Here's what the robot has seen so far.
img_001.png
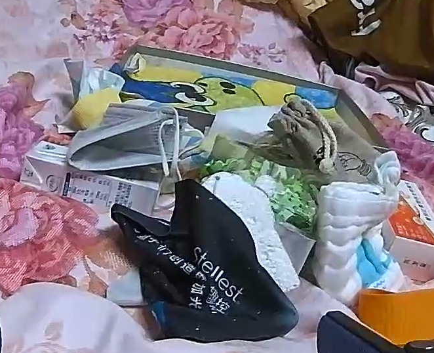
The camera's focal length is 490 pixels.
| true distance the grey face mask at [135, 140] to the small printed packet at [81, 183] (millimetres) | 54 |
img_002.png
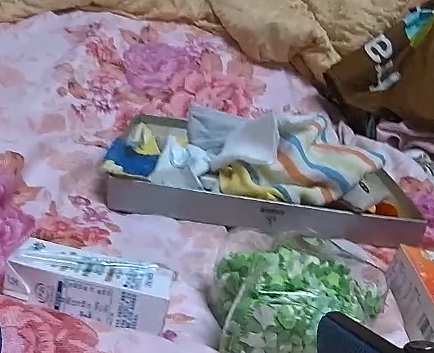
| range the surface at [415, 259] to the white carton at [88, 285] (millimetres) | 305 |
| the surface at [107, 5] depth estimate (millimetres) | 843 |
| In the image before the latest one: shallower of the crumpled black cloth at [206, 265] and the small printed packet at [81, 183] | crumpled black cloth |
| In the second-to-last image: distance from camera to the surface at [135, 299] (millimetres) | 300 |
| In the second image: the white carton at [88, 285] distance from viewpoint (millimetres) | 304 |
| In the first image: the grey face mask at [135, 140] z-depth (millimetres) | 384 |
